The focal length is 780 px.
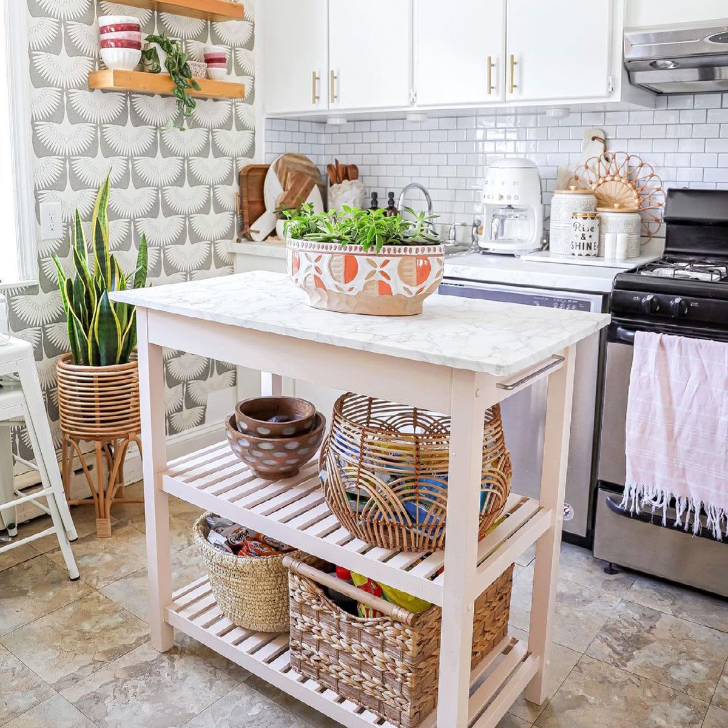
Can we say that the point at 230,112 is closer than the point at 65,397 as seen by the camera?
No

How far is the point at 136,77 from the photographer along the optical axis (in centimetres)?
293

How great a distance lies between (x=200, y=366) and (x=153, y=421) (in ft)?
5.18

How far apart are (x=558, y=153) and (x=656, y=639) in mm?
1958

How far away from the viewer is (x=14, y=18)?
8.83ft

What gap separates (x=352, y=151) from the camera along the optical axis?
392cm

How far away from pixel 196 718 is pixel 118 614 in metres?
0.57

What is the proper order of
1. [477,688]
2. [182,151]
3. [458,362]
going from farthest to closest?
[182,151]
[477,688]
[458,362]

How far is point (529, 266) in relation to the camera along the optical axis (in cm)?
289

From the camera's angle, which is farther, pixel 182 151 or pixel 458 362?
pixel 182 151

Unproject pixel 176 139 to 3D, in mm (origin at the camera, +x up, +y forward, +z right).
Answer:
(963, 3342, -804)

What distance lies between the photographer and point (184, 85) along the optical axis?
3.11 meters

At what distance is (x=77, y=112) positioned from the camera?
294cm

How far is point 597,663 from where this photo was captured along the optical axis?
220 cm

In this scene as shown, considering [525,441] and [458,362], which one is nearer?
[458,362]

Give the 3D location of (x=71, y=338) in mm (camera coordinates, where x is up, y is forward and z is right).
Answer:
(92, 2852, -1070)

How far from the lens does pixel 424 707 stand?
176 cm

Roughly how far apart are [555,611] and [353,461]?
1.07m

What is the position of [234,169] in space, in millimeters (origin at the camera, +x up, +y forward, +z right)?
(904, 3625, -602)

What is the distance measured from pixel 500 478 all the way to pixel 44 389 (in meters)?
1.97

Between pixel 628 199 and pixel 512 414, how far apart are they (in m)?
1.04

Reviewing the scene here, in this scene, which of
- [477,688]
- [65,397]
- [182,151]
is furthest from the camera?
[182,151]

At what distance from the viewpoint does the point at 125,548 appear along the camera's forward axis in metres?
2.80
